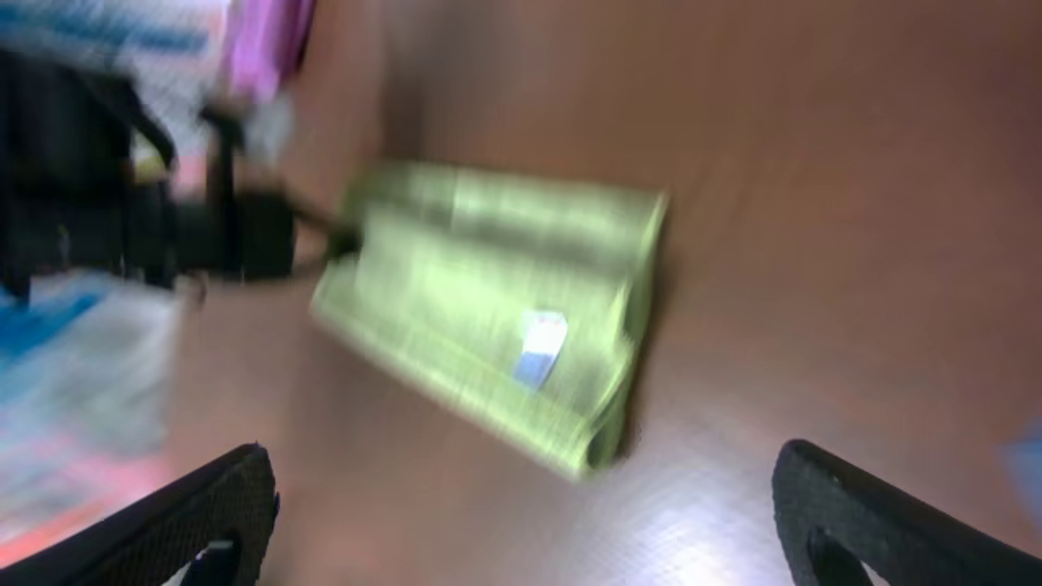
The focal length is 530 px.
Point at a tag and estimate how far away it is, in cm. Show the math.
Pixel: (547, 326)
Opposite edges: (531, 386), (550, 313)
Size in the image = sqrt((550 - 531)**2 + (386 - 313)**2) = 75 px
Actual size ~ 3.7 cm
Distance = focal length * actual size / size in the image = 530 * 3.7 / 75 = 26.1 cm
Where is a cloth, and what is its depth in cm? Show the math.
Pixel: (500, 253)
Opposite edges: (458, 410), (510, 176)
Size in the image = sqrt((510 - 458)**2 + (410 - 176)**2) = 240 px
Actual size ~ 13.5 cm
Distance = focal length * actual size / size in the image = 530 * 13.5 / 240 = 29.8 cm
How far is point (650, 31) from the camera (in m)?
0.222
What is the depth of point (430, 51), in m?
0.357
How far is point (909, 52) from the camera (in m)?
0.153
